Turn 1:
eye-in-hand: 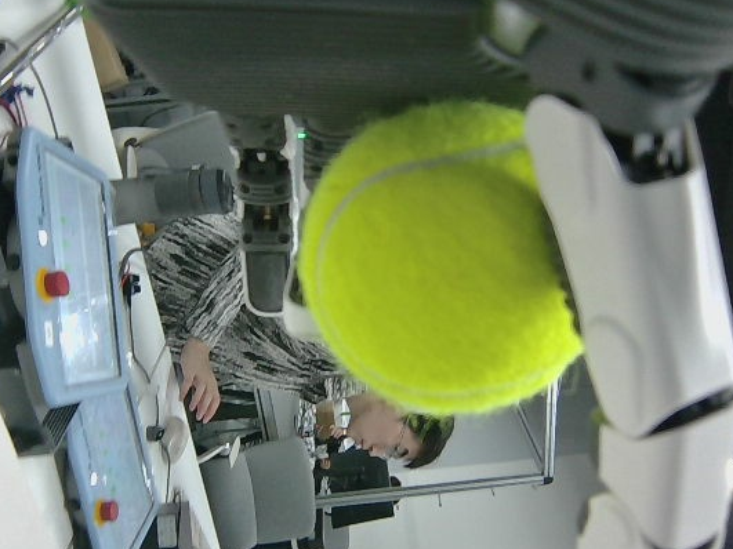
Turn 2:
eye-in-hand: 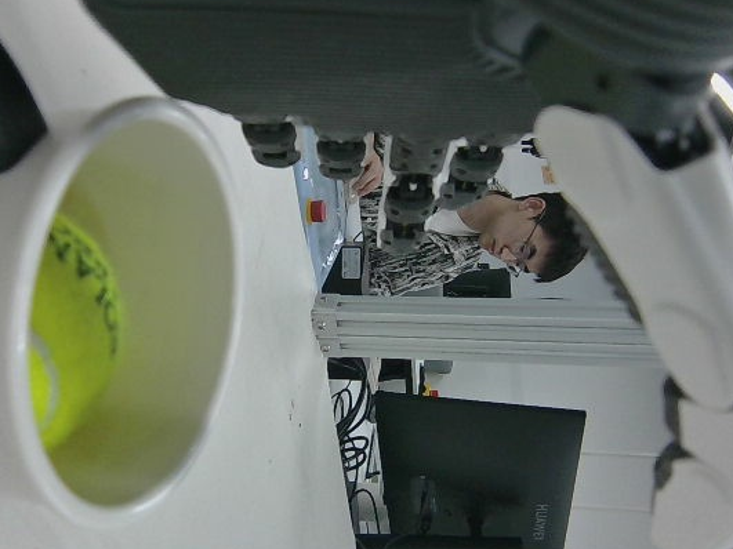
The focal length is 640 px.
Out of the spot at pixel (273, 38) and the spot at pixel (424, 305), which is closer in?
spot at pixel (273, 38)

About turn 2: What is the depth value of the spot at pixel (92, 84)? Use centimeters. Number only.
28.2

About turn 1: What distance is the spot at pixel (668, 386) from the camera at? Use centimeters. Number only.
9.9

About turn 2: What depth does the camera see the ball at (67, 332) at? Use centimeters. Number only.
18.4

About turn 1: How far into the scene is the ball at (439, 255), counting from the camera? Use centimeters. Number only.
11.9

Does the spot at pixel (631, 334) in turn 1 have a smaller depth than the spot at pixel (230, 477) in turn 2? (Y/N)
Y

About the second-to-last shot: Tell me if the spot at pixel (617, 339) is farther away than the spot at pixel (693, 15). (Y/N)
Y

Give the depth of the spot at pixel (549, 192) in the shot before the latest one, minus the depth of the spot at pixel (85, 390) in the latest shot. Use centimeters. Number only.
-9.4

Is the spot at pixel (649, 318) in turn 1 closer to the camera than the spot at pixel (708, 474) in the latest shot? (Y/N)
Y

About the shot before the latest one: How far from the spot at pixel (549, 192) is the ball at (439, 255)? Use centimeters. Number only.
2.6

